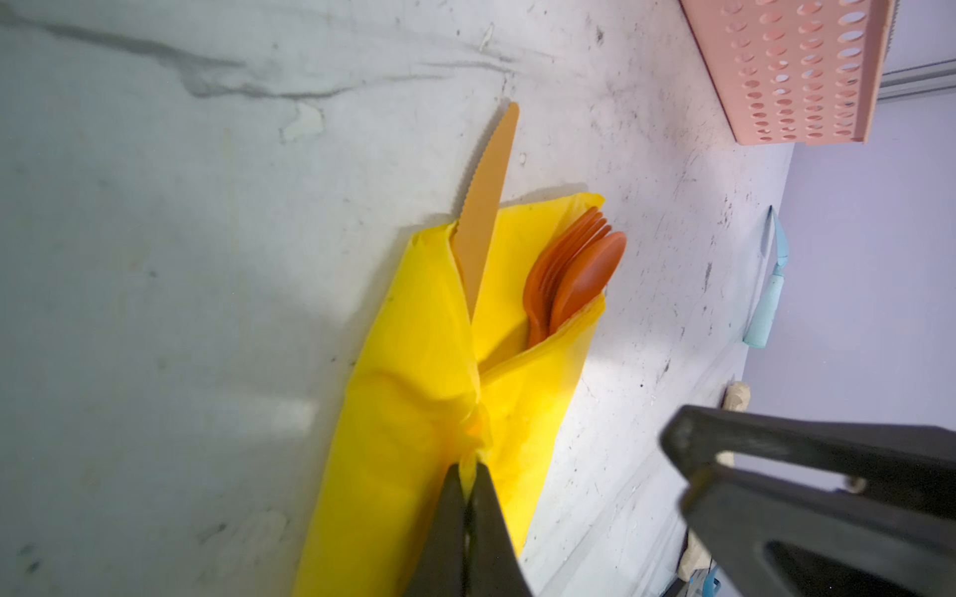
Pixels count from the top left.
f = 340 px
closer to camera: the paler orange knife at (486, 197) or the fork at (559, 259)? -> paler orange knife
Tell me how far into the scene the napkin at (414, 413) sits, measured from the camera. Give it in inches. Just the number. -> 3.5
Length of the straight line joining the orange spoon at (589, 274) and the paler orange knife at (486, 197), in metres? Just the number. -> 0.053
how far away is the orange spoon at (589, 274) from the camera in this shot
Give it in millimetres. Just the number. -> 132
